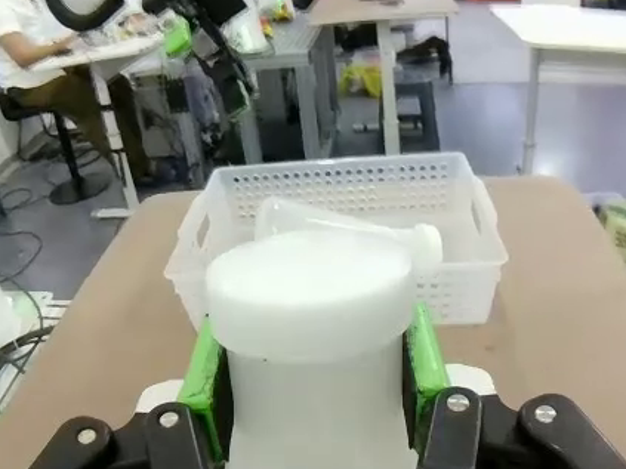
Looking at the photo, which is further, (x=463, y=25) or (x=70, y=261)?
(x=463, y=25)

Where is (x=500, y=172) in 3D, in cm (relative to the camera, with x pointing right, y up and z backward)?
(92.4, 30.2, -252.6)

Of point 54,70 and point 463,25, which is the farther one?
point 463,25

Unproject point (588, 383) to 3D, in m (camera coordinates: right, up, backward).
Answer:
(0.219, -0.120, -0.380)

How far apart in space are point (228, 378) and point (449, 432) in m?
0.057

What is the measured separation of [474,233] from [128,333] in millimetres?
363

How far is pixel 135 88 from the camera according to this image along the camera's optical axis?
8.720 ft

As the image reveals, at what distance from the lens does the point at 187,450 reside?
0.321ft

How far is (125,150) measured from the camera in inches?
91.82

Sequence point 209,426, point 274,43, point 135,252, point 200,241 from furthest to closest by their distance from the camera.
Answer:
point 274,43 > point 135,252 > point 200,241 > point 209,426

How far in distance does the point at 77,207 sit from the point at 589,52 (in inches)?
95.30

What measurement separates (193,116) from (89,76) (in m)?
0.585

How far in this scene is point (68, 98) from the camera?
228.0 centimetres

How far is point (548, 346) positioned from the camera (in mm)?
422

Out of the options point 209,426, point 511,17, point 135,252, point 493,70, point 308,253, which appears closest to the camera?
point 209,426

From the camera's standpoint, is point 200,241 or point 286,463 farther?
point 200,241

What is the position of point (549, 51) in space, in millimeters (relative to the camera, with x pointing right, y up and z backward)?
(680, 521, -1378)

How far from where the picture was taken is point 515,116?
3.113 m

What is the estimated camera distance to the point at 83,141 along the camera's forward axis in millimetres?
3121

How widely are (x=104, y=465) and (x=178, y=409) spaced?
0.81 inches

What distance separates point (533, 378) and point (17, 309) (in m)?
0.720

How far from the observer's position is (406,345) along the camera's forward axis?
0.442 ft

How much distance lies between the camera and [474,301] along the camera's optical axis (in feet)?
1.413
